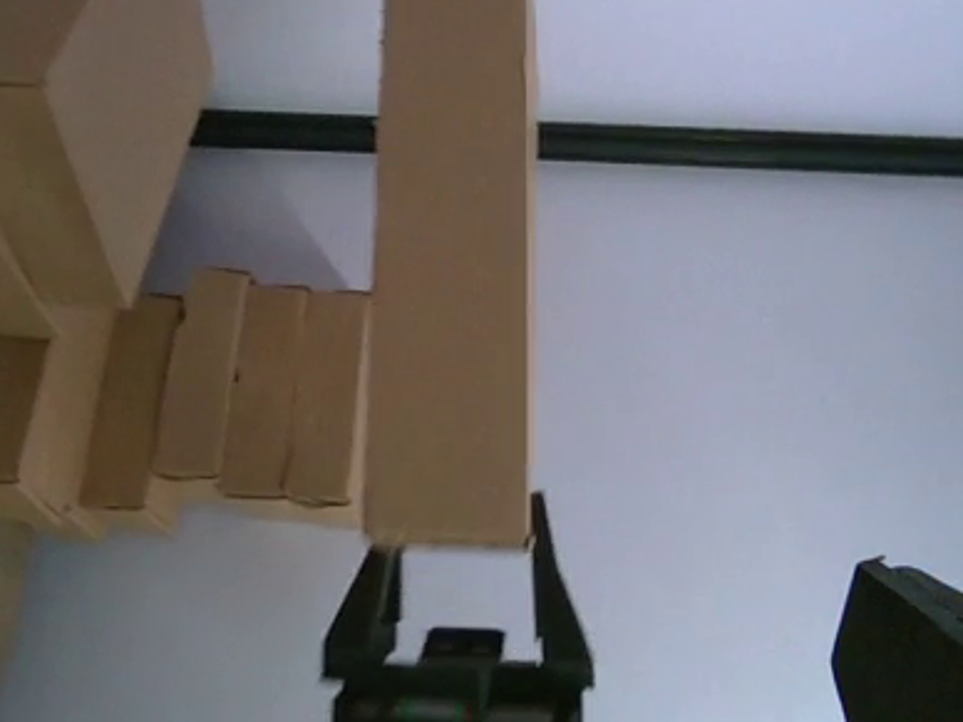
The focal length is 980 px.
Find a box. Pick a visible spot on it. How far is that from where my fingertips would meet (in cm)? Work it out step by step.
Where the fingertips would meet: at (393, 628), depth: about 9.5 cm
Box: at (457, 229), depth: about 38.7 cm
Ahead = object depth - fingertip depth = 38.7 - 9.5 = 29.2 cm
Right of the fingertips: about 2.7 cm
Down from the fingertips: about -5.2 cm
Straight-line distance = sqrt(ahead^2 + right^2 + down^2) = sqrt(29.2^2 + 2.7^2 + (-5.2)^2) = 29.8 cm
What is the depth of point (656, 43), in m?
0.862
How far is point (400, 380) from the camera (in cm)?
37.2
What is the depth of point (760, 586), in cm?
80.6
